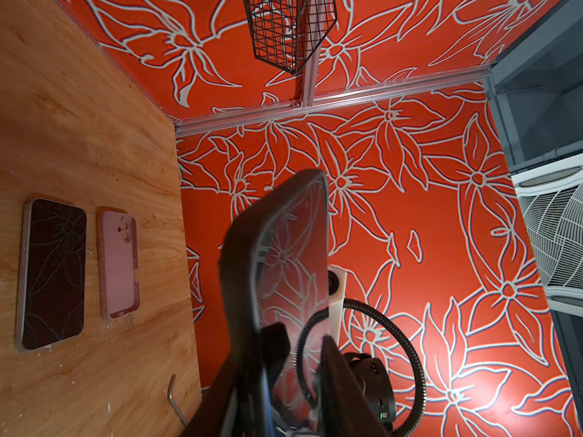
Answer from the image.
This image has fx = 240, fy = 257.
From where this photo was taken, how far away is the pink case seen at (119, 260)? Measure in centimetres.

Roughly 37.4 cm from the viewpoint.

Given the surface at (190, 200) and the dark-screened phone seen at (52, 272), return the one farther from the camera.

That's the surface at (190, 200).

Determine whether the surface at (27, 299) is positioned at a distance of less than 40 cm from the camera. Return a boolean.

True

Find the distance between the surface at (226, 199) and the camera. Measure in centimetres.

Close to 72.9 cm.

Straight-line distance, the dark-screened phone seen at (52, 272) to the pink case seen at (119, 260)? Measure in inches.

About 4.4 in.

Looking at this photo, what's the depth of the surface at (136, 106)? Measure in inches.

Looks like 19.2 in.

